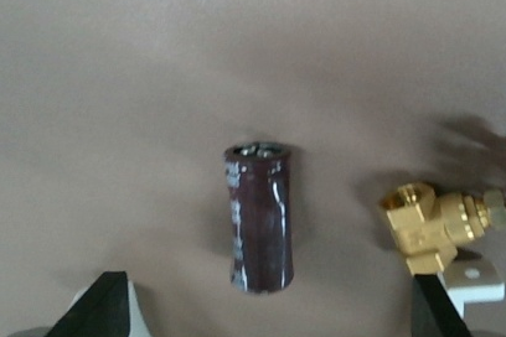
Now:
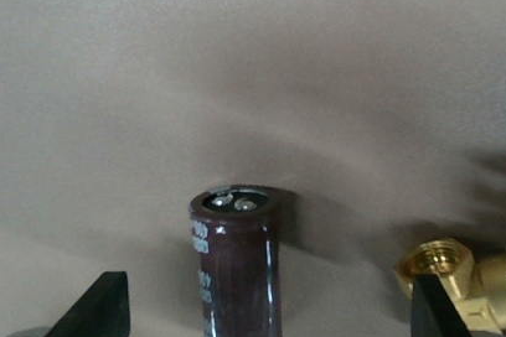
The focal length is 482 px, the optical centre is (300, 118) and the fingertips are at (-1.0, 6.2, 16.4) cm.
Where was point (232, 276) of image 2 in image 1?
[256, 204]
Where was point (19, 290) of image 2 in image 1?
[87, 227]
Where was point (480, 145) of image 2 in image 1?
[441, 111]
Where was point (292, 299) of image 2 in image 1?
[299, 230]
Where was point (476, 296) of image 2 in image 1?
[436, 220]
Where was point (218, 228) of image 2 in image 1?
[246, 168]
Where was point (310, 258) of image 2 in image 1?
[313, 198]
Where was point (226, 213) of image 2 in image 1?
[251, 158]
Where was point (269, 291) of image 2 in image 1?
[283, 218]
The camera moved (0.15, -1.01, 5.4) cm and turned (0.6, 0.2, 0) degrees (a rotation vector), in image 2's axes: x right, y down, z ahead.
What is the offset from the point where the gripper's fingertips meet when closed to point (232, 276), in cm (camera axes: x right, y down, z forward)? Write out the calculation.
Same point in image 1: (256, 204)
Lens distortion: small
With the camera's turn undone = (256, 204) rotated by (-0.6, -0.2, 0) degrees = (254, 209)
Shift in y = 209 − 276 = -67 px
Pixels from centre = 209 − 118 = 91 px
Depth = (focal length × move down − pixels from centre × move ahead) ÷ shift = (482 × (-1.01) − 91 × 5.4) ÷ (-67) = (-486.82 − 491.4) ÷ (-67) = -978.22 ÷ (-67) = 14.6 cm
Right of the camera = (x − centre x) × depth ÷ focal length = (232 − 300) × 14.6 ÷ 482 = -2.1 cm
Down from the camera = (y − centre y) × depth ÷ focal length = (276 − 118) × 14.6 ÷ 482 = 4.8 cm
From the fingertips = (right, down, depth) − fingertips = (-2.1, 4.8, 14.6) − (-1.0, 6.2, 16.4) = (-1.1, -1.4, -1.8) cm
Between the fingers? maybe
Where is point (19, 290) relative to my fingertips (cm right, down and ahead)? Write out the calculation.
Same point in image 1: (87, 227)
Lens distortion: small
With the camera's turn undone = (87, 227) rotated by (-0.6, -0.2, 0) degrees = (84, 232)
Shift in x = 84 − 19 = 65 px
Pixels from centre = 84 − 300 = -216 px
Depth = (focal length × move right − pixels from centre × move ahead) ÷ shift = (482 × 0.15 − (-216) × 5.4) ÷ 65 = (72.3 − (-1166.4)) ÷ 65 = 1238.7 ÷ 65 = 19.1 cm
Right of the camera ≈ -11.3 cm
Down from the camera ≈ 6.9 cm
From the fingertips = (right, down, depth) − fingertips = (-11.3, 6.9, 19.1) − (-1.0, 6.2, 16.4) = (-10.3, 0.7, 2.7) cm
Between the fingers? no
